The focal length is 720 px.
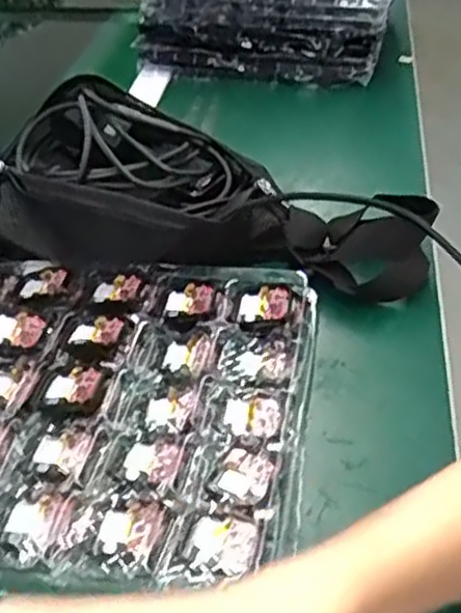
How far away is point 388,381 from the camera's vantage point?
489mm

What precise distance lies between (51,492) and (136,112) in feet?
1.022

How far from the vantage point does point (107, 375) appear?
470mm

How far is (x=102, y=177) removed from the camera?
1.827 ft

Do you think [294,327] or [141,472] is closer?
[141,472]

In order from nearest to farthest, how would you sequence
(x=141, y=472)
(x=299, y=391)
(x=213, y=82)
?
(x=141, y=472), (x=299, y=391), (x=213, y=82)

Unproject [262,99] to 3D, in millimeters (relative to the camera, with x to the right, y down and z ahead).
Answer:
(40, -252, 894)

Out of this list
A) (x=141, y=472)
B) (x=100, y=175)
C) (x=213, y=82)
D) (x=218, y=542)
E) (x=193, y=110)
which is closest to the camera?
(x=218, y=542)

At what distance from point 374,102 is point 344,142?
5.9cm

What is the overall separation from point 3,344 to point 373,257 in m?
0.279

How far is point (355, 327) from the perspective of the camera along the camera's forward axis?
53.5cm

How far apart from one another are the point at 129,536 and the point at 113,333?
0.507ft

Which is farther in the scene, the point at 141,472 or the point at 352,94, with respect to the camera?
the point at 352,94

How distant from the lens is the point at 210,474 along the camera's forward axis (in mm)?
415

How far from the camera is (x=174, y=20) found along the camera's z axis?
88.7 cm

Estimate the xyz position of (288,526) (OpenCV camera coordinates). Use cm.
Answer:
(3.2, 12.3, 39.2)

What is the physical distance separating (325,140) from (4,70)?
1.004m

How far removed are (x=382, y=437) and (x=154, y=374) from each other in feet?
0.511

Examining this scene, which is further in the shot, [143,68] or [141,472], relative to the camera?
[143,68]

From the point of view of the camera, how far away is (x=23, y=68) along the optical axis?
161.7 cm

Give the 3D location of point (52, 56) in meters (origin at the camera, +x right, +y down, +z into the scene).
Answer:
(-0.373, -0.525, 1.575)

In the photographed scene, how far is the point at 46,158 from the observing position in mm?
627

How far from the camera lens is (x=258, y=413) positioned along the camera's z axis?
45.3 cm
